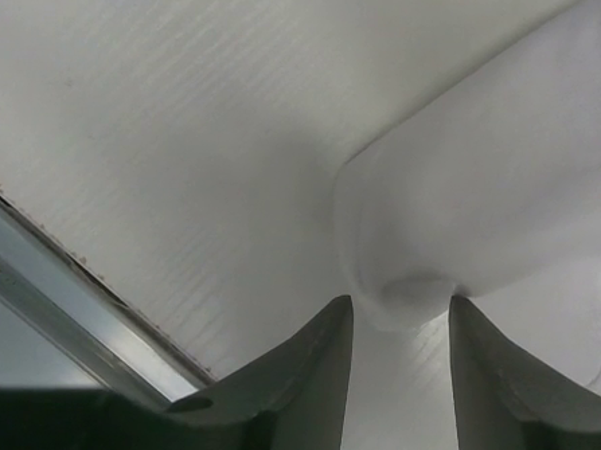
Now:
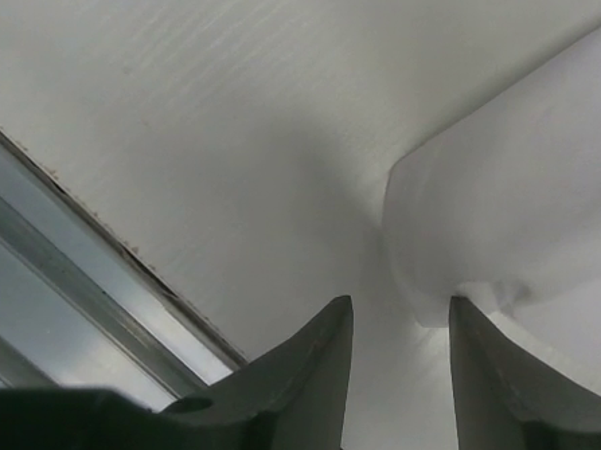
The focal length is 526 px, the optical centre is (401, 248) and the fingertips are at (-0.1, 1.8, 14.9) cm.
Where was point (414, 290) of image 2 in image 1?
[362, 292]
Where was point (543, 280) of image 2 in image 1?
[482, 277]
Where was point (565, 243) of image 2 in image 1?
[508, 241]
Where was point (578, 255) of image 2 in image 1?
[517, 252]
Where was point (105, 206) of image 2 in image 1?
[51, 217]
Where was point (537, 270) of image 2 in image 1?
[475, 268]
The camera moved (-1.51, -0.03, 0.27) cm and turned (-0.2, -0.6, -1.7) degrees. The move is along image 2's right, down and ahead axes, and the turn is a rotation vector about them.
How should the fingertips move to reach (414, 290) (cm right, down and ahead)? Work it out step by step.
Same point in image 1: (362, 292)
Lens distortion: small
Corrected for the turn = (362, 292) rotated by (0.2, 0.6, 1.7) degrees = (366, 289)
Shift in x = 366 - 414 = -48 px
Pixels from centre = 366 - 401 = -35 px
Depth = (focal length · move right - pixels from centre · move ahead) / shift = (526 · (-1.51) - (-35) · 0.27) / (-48) = (-794.26 - (-9.45)) / (-48) = -784.81 / (-48) = 16.4 cm
Right of the camera = (x - centre x) · depth / focal length = (414 - 401) · 16.4 / 526 = 0.4 cm
Down from the camera = (y - centre y) · depth / focal length = (290 - 248) · 16.4 / 526 = 1.3 cm
From the fingertips = (right, down, depth) - fingertips = (0.4, 1.3, 16.4) - (-0.1, 1.8, 14.9) = (0.5, -0.5, 1.5) cm
Between the fingers? maybe
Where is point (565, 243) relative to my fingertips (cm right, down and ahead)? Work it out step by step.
Same point in image 1: (508, 241)
Lens distortion: small
Corrected for the turn = (508, 241) rotated by (0.2, 0.6, 1.7) degrees = (514, 242)
Shift in x = 514 - 565 = -51 px
Pixels from centre = 514 - 401 = 113 px
Depth = (focal length · move right - pixels from centre · move ahead) / shift = (526 · (-1.51) - 113 · 0.27) / (-51) = (-794.26 - 30.51) / (-51) = -824.77 / (-51) = 16.2 cm
Right of the camera = (x - centre x) · depth / focal length = (565 - 401) · 16.2 / 526 = 5.1 cm
Down from the camera = (y - centre y) · depth / focal length = (243 - 248) · 16.2 / 526 = -0.2 cm
From the fingertips = (right, down, depth) - fingertips = (5.1, -0.2, 16.2) - (-0.1, 1.8, 14.9) = (5.2, -2.0, 1.3) cm
Between the fingers? no
